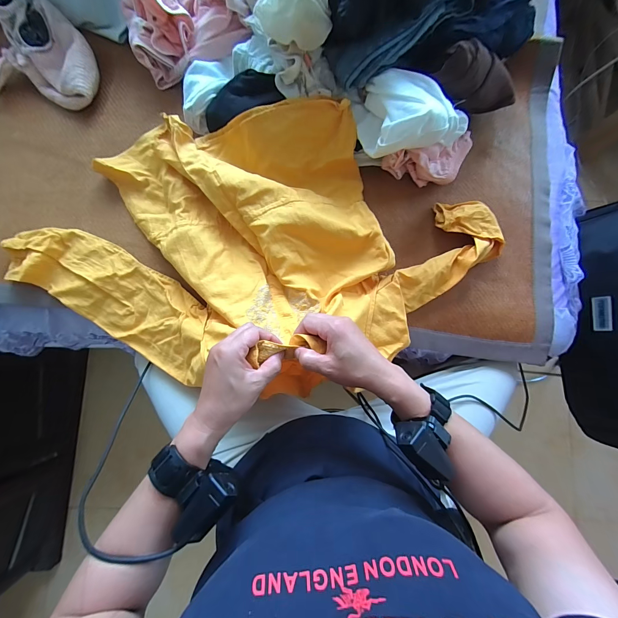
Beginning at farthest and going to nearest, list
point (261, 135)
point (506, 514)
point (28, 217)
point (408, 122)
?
point (28, 217)
point (261, 135)
point (408, 122)
point (506, 514)

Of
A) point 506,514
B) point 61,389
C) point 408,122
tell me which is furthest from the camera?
point 61,389

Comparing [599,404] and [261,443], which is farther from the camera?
[599,404]

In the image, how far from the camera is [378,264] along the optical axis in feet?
1.63

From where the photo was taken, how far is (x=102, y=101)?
602 mm

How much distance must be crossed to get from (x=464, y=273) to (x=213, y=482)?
0.50 metres

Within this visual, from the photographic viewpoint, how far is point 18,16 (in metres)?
0.54

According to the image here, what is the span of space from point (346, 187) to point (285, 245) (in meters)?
0.17

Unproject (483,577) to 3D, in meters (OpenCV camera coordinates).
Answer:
(0.122, 0.187, 0.203)

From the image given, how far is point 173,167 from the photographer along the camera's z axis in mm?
537

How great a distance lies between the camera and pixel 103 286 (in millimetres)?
533

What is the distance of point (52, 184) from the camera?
57.8 centimetres

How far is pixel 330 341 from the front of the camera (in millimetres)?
328

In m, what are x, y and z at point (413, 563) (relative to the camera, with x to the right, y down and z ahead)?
(0.072, 0.176, 0.202)

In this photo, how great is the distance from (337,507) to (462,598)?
113 mm

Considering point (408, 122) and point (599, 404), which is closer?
point (408, 122)

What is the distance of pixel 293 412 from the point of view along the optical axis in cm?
52.9

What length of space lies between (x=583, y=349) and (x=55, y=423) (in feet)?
4.63

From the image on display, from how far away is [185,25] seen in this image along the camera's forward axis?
532mm

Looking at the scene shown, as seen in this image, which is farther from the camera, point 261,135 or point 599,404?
point 599,404

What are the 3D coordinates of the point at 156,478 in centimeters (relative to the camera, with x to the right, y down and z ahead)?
(-15.1, 16.9, 28.9)

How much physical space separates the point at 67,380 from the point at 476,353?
3.872 feet

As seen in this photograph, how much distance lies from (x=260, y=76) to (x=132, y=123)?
29.6 centimetres
